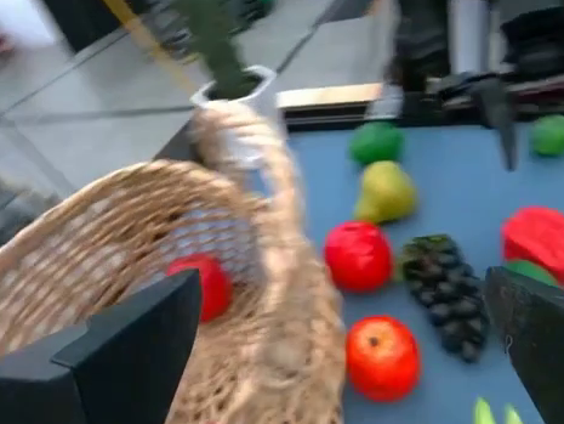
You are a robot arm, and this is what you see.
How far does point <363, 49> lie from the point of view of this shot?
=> It's about 315.4 cm away.
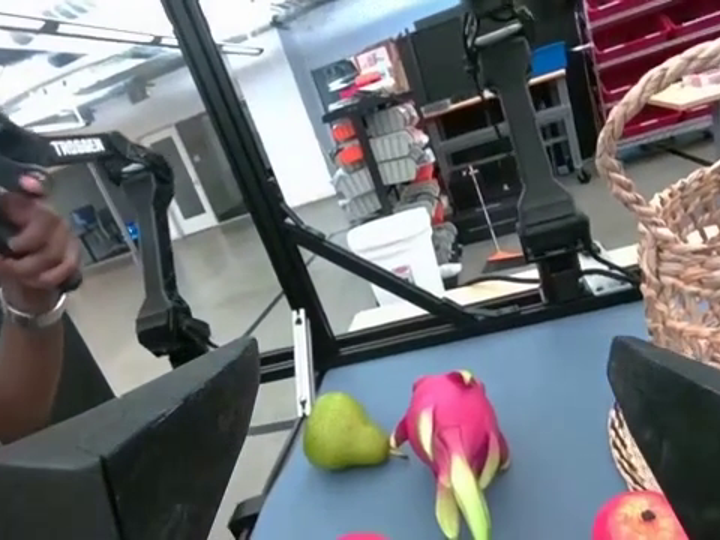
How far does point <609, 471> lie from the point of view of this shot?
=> It's about 38.8 cm away.
